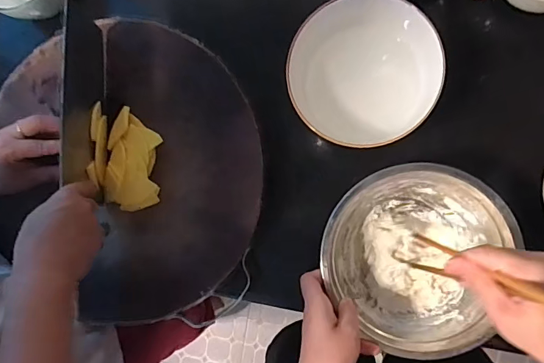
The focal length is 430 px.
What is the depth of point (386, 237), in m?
0.430
